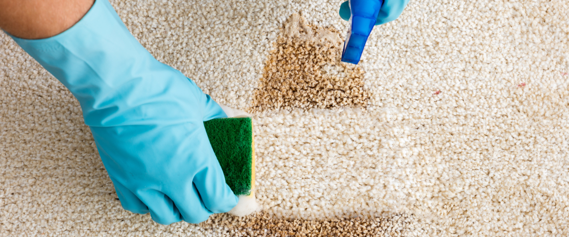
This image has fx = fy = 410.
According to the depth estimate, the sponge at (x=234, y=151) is 14.0 in from the camera.
